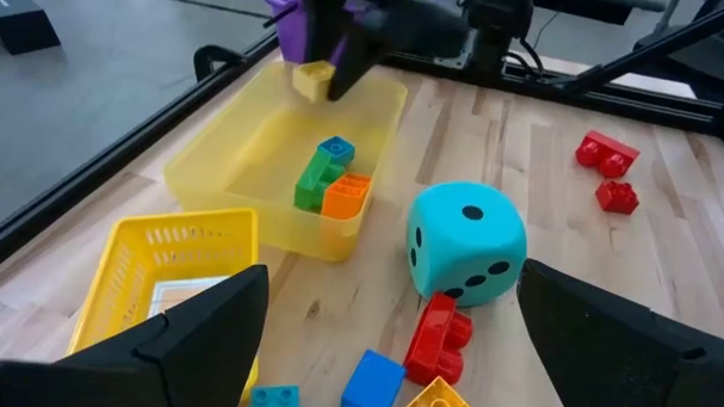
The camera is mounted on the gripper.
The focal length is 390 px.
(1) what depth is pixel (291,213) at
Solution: Roughly 32.0 centimeters from the viewpoint.
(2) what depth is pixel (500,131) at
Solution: Roughly 55.2 centimeters from the viewpoint.
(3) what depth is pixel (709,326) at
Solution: Roughly 34.1 centimeters from the viewpoint.
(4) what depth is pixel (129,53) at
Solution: Roughly 269.8 centimeters from the viewpoint.
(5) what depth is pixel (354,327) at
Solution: Roughly 31.9 centimeters from the viewpoint.
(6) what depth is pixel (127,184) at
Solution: Roughly 42.3 centimeters from the viewpoint.
